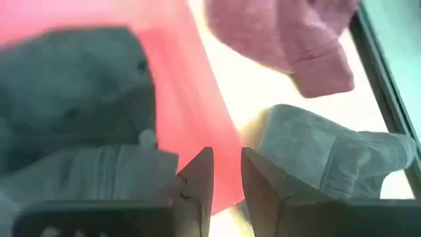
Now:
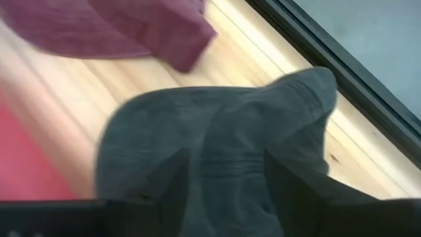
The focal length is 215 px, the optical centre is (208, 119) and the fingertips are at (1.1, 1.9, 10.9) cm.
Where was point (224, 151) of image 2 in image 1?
[343, 172]
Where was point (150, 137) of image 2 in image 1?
[295, 145]
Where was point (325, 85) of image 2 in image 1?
[414, 152]
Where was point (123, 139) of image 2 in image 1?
[275, 138]
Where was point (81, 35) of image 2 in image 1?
[254, 40]
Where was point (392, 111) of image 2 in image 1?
out of view
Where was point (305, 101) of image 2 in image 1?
[399, 159]
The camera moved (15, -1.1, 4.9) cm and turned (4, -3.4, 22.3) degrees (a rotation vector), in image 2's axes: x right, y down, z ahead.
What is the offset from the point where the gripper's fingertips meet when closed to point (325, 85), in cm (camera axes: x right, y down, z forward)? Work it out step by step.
Same point in image 1: (414, 152)
Lens distortion: small
Corrected for the turn = (414, 152) rotated by (-4, 3.4, -22.3) degrees = (440, 81)
Parallax in x = 440 - 325 = 115 px
Pixels from centre = 440 - 208 = 232 px
Depth = (focal length * move right - pixels from centre * move ahead) / parallax = (215 * 15 - 232 * 4.9) / 115 = (3225 - 1136.8) / 115 = 2088.2 / 115 = 18.2 cm
Right of the camera = (x - centre x) * depth / focal length = (325 - 208) * 18.2 / 215 = 9.9 cm
Down from the camera = (y - centre y) * depth / focal length = (85 - 119) * 18.2 / 215 = -2.9 cm
Offset = (right, down, depth) - fingertips = (9.9, -2.9, 18.2) - (1.1, 1.9, 10.9) = (8.8, -4.8, 7.3) cm
Between the fingers? no
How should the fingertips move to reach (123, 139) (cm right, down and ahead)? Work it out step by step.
Same point in image 1: (275, 138)
Lens distortion: small
Corrected for the turn = (275, 138) rotated by (-4, 3.4, -22.3) degrees = (295, 123)
Parallax in x = 295 - 123 = 172 px
Pixels from centre = 295 - 208 = 87 px
Depth = (focal length * move right - pixels from centre * move ahead) / parallax = (215 * 15 - 87 * 4.9) / 172 = (3225 - 426.3) / 172 = 2798.7 / 172 = 16.3 cm
Right of the camera = (x - centre x) * depth / focal length = (123 - 208) * 16.3 / 215 = -6.4 cm
Down from the camera = (y - centre y) * depth / focal length = (139 - 119) * 16.3 / 215 = 1.5 cm
Offset = (right, down, depth) - fingertips = (-6.4, 1.5, 16.3) - (1.1, 1.9, 10.9) = (-7.5, -0.4, 5.4) cm
Between the fingers? no
